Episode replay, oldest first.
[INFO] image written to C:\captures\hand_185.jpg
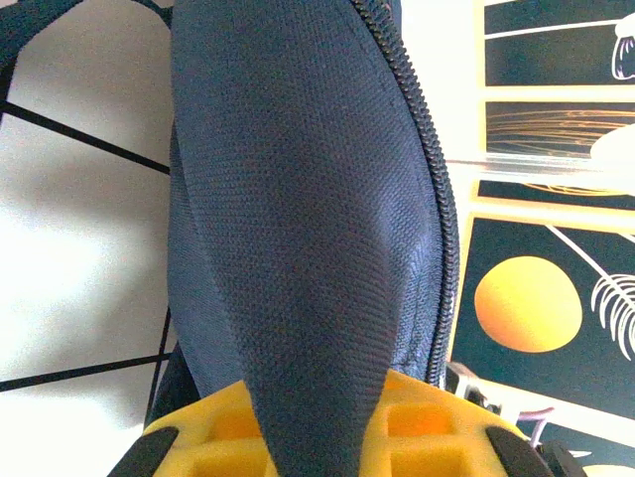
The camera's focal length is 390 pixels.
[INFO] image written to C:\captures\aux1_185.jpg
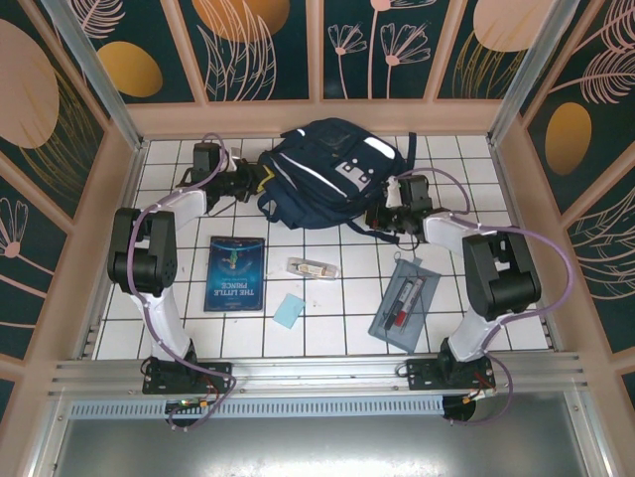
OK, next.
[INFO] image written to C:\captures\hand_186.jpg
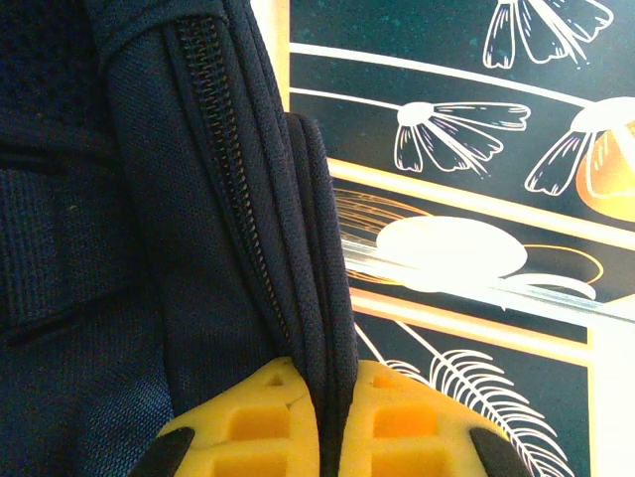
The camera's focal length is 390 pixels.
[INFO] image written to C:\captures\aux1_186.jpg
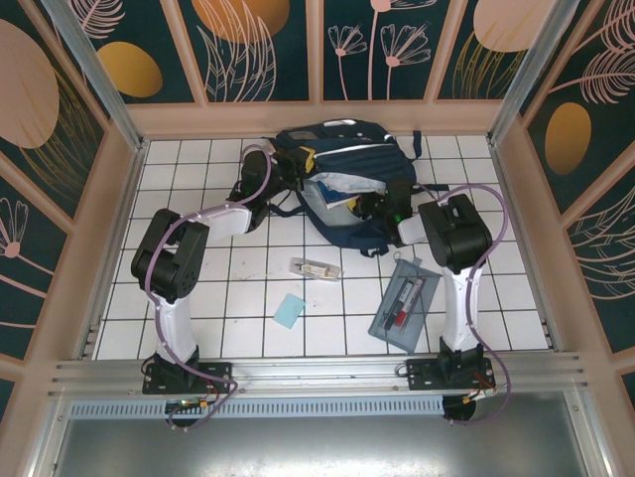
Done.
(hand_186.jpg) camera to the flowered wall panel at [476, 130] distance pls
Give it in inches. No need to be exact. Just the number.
16

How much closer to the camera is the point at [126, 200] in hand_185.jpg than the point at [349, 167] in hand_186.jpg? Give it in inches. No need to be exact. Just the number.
14

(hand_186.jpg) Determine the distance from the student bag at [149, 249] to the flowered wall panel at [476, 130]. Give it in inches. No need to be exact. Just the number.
15

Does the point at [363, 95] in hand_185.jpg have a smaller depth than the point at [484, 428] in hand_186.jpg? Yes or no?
No

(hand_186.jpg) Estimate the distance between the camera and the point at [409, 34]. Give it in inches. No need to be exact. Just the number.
13

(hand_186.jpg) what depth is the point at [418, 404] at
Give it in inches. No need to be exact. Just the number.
3

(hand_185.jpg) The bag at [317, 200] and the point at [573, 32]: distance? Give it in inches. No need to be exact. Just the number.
18

